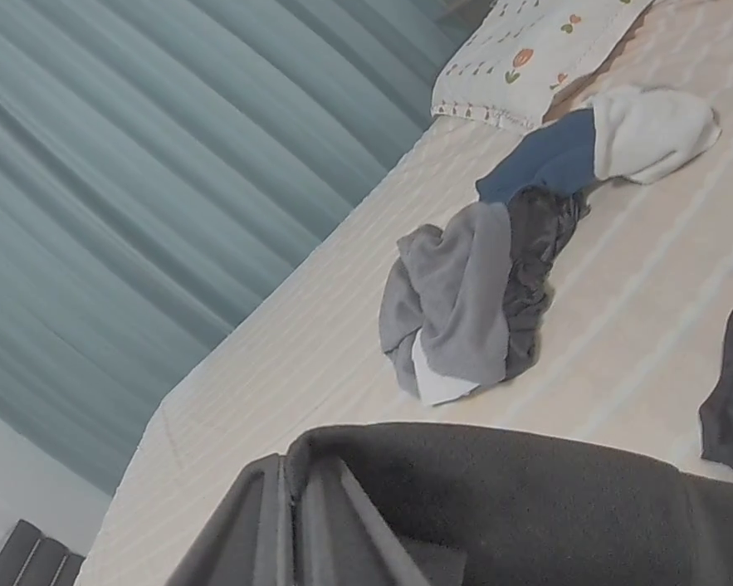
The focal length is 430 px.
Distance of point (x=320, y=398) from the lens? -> 75 cm.
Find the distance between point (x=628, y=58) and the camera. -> 63 cm.
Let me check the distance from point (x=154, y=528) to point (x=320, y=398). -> 54 cm.
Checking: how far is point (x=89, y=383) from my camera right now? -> 199 cm.
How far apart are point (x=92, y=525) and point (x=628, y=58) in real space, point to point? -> 326 cm.
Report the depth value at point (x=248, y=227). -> 170 cm.
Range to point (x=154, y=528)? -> 85 cm.
